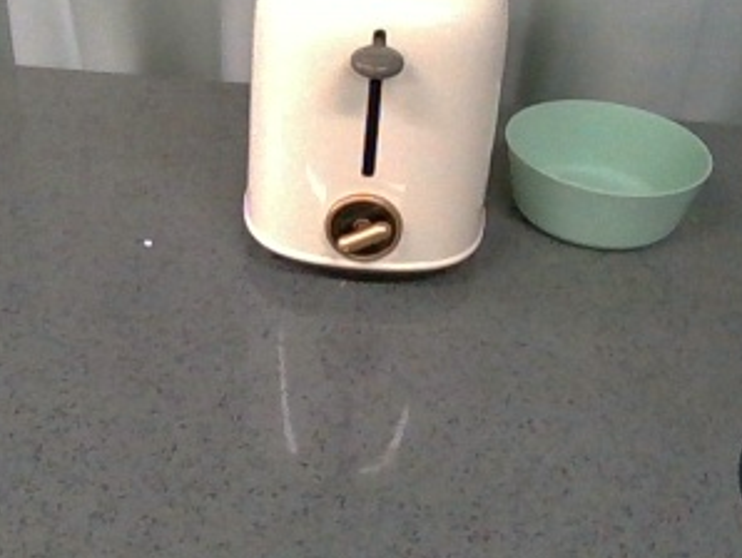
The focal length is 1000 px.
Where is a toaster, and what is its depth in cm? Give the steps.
Position in the image: (377, 58)
Endpoints: (251, 73), (500, 87)
Size in the image = √((500 - 251)² + (87 - 73)²) = 249 px
Physical size ≈ 12.3 cm
Depth = focal length × physical size / size in the image = 1000 × 12.3 / 249 = 49.4 cm
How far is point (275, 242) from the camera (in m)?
0.541
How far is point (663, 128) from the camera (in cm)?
62.4
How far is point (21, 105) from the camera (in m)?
0.748
